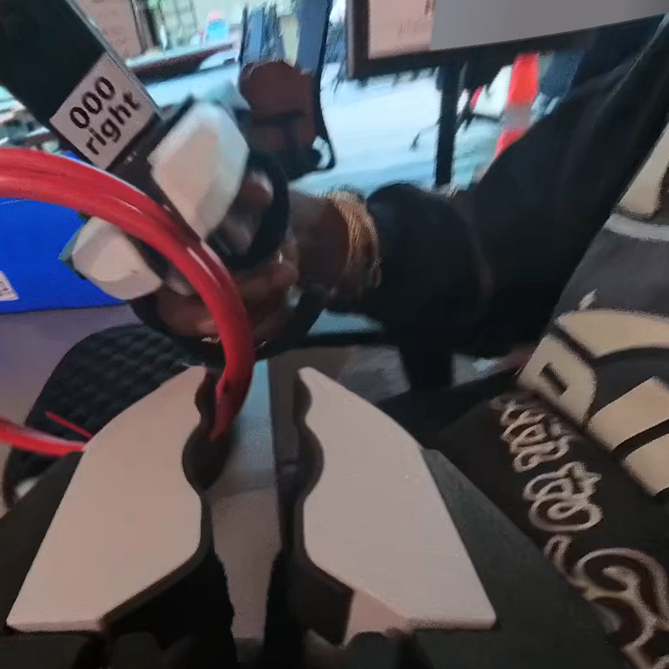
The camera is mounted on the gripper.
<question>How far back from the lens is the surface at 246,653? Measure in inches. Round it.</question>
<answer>6 in or so.</answer>
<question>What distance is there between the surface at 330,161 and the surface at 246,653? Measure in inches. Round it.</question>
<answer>That's roughly 86 in.</answer>
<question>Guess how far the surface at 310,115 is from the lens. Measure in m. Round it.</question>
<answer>Somewhere near 2.00 m.</answer>
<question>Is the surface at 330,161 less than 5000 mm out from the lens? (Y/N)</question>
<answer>Y</answer>
